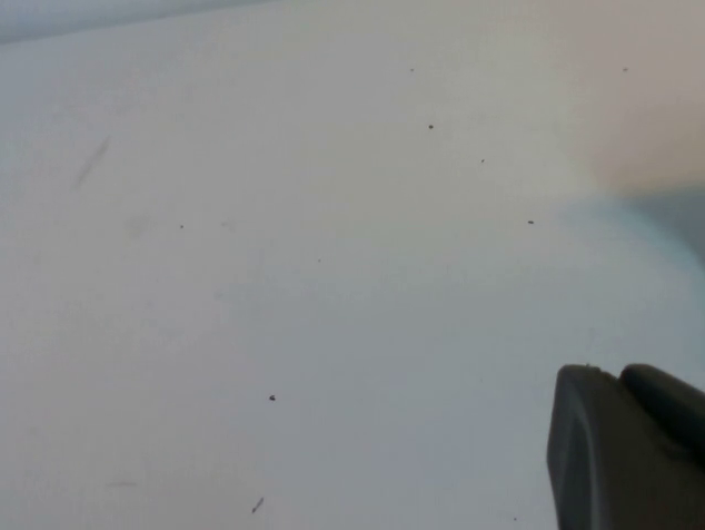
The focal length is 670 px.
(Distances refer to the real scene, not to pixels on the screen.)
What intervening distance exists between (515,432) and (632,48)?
0.865ft

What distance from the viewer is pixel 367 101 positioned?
399 millimetres

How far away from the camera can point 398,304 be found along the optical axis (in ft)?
0.939

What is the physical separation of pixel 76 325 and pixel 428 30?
0.294 m

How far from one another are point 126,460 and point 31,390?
6.4 centimetres

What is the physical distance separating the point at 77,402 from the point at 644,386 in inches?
9.57

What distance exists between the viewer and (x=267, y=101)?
419 millimetres

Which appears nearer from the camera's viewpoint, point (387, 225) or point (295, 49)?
point (387, 225)

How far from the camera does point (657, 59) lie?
381 millimetres

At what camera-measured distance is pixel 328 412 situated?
0.257 metres

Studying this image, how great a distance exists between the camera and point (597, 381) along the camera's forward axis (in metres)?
0.104

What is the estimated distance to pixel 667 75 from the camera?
368 millimetres

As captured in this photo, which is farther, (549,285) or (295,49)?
(295,49)

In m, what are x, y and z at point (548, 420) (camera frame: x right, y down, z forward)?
(0.069, 0.055, 0.238)

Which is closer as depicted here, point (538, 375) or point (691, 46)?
point (538, 375)

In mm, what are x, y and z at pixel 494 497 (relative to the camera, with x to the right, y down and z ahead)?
(47, 76, 221)

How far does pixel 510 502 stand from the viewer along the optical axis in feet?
0.719

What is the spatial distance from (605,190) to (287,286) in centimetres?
15.2

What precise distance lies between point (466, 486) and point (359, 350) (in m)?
0.071

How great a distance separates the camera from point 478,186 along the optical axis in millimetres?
330

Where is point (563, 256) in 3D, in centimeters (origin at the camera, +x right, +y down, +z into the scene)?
(9.0, -0.4, 28.8)
